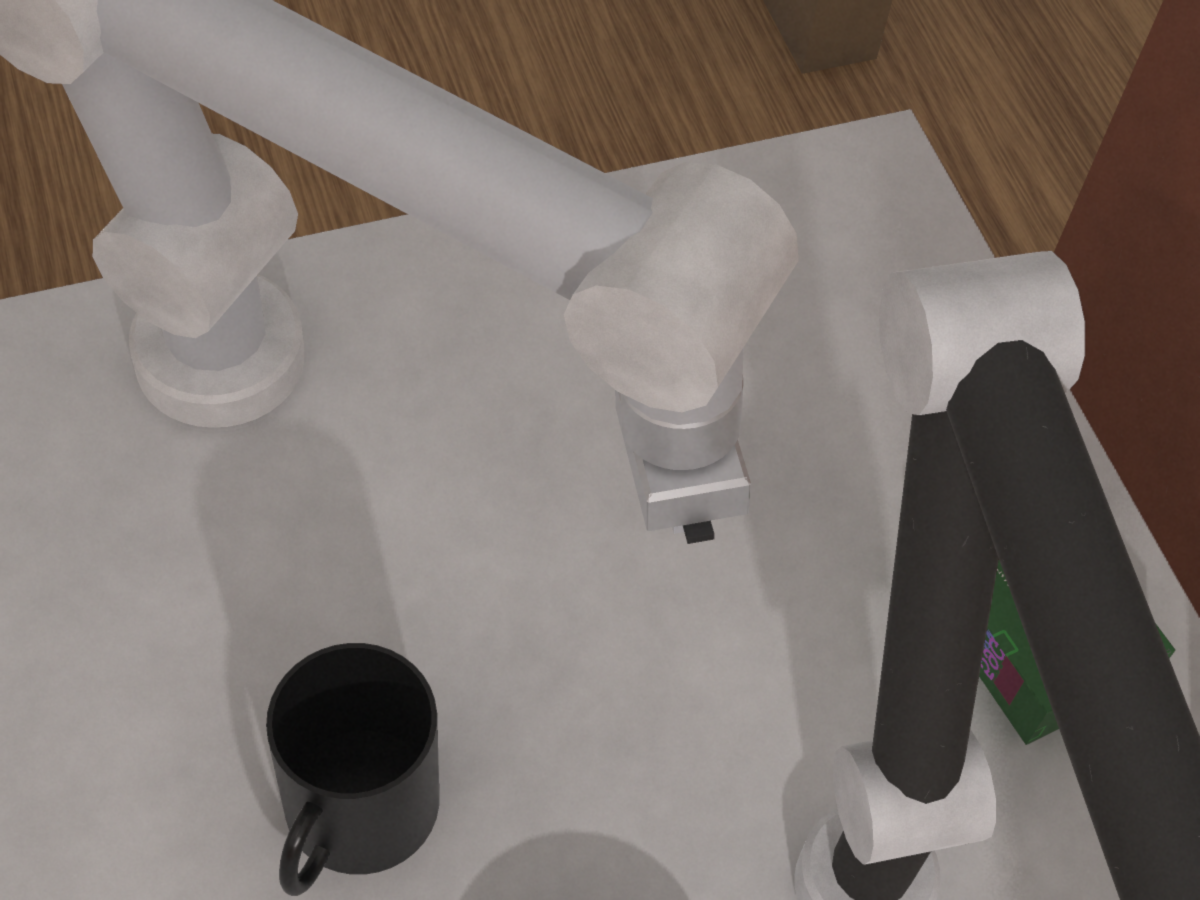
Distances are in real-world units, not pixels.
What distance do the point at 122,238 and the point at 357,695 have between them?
29.8 cm

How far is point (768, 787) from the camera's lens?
3.466ft

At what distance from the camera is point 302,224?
2.288 m

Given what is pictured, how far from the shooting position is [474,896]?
100.9cm

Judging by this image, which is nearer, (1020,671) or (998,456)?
(998,456)

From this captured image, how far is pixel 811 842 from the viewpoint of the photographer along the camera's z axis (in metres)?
1.004

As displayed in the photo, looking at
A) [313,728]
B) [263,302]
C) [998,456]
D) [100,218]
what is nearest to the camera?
[998,456]

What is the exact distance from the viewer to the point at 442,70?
245.1cm

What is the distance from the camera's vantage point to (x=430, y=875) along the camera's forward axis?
1014 millimetres

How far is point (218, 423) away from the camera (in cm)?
116.0

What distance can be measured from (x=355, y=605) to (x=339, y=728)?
0.293ft

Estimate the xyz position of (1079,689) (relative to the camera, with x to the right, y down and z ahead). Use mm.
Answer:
(173, 86, 644)

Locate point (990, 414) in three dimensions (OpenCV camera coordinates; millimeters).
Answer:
(152, -14, 695)

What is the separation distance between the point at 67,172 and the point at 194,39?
1.500 meters

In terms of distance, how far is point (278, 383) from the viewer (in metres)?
1.159

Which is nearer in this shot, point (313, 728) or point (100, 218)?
point (313, 728)

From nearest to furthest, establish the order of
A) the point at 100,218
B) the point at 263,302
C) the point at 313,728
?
the point at 313,728
the point at 263,302
the point at 100,218

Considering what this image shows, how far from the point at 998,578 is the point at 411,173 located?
0.449 meters

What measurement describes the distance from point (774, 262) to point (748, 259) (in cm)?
2.0

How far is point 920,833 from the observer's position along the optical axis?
0.881 metres

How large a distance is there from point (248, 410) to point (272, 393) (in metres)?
0.019

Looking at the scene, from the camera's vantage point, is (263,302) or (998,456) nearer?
(998,456)

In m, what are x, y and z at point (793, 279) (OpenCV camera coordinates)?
(0.137, -0.121, 1.268)
